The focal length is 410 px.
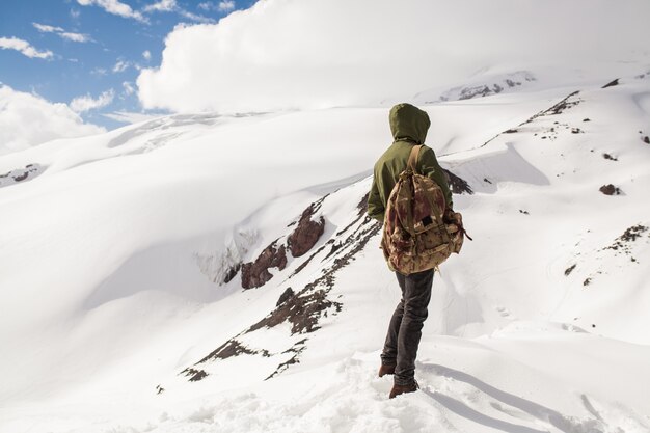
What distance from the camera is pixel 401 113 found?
4410 millimetres

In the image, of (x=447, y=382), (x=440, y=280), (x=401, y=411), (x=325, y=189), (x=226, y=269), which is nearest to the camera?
(x=401, y=411)

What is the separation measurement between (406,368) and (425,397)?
33cm

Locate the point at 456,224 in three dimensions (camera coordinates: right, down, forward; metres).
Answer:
(1.34, 0.08, 4.18)

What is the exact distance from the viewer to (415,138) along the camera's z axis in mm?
4449

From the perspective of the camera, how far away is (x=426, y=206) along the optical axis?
13.3 feet

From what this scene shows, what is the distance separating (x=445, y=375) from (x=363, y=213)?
93.2 ft

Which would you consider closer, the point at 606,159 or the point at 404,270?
the point at 404,270

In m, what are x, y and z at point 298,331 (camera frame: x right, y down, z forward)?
(-1.03, 4.50, 15.97)

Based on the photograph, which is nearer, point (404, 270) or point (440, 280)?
point (404, 270)

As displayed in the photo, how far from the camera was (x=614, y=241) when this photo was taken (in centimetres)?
1952

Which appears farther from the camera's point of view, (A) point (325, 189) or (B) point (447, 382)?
(A) point (325, 189)

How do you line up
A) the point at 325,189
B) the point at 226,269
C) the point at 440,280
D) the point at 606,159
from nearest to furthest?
the point at 440,280, the point at 606,159, the point at 226,269, the point at 325,189

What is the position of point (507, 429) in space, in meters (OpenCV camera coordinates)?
(1.76, 2.06, 3.95)

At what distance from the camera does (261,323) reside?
21.8 metres

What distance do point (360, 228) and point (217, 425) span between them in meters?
25.3

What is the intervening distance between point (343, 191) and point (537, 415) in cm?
3746

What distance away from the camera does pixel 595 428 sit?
169 inches

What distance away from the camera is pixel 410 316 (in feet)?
14.2

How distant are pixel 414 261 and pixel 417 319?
2.32 ft

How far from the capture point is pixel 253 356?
15.8 m

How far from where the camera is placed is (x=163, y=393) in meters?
17.3

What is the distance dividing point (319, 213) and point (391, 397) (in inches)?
1398
